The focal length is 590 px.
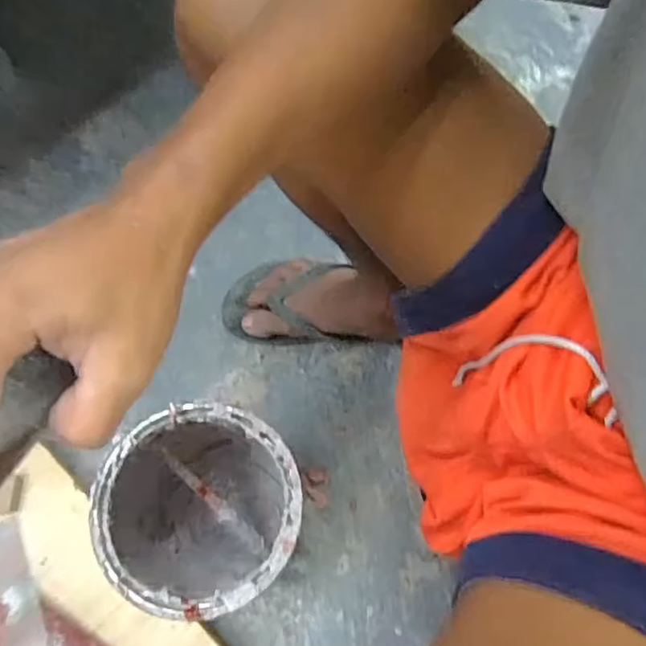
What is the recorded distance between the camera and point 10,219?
0.775m

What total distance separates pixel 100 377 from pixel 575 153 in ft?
0.903

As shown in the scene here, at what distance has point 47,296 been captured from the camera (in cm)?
22.3

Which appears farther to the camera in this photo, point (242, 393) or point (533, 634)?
point (242, 393)

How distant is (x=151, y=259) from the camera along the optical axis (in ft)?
0.816

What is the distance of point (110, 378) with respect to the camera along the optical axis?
24.1 centimetres

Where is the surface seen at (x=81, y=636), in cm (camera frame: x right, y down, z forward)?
(-23.2, 30.1, 56.3)

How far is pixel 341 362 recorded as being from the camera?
2.402 ft

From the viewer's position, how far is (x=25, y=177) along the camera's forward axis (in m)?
0.801

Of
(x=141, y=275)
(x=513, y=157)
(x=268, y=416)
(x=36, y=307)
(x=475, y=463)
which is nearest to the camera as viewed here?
(x=36, y=307)

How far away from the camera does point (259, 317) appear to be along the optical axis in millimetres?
705

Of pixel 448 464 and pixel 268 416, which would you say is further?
pixel 268 416

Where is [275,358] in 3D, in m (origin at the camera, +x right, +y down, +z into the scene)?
(-0.058, 0.044, 0.729)

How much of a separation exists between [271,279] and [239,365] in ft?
0.377

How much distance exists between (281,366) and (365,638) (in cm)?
31.5

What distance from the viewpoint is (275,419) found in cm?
70.5

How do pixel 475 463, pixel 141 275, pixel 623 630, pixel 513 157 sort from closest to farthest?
1. pixel 141 275
2. pixel 623 630
3. pixel 513 157
4. pixel 475 463

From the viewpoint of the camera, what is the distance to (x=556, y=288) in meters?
0.413

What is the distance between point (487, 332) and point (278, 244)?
408 mm

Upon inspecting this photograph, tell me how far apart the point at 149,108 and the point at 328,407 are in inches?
20.62

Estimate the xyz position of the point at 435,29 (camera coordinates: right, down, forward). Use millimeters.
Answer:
(65, -168, 337)

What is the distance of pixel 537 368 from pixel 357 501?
1.111 feet

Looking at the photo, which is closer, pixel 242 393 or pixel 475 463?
pixel 475 463
